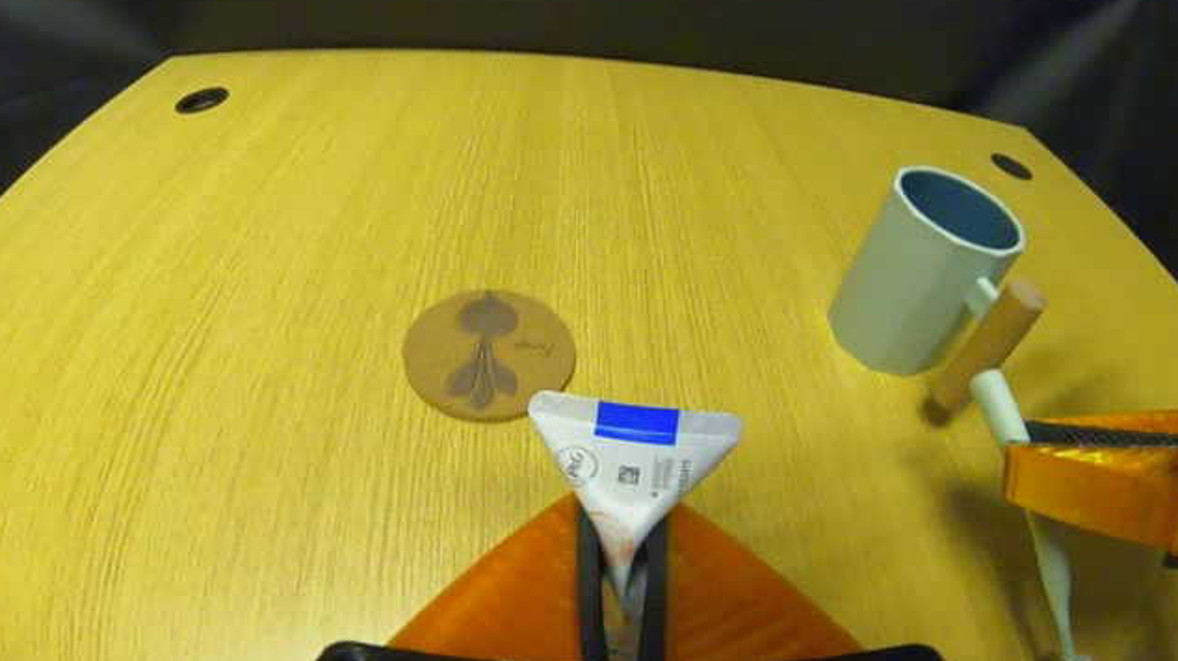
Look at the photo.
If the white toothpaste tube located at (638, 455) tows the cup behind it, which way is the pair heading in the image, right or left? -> left
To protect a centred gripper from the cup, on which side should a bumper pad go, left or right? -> right
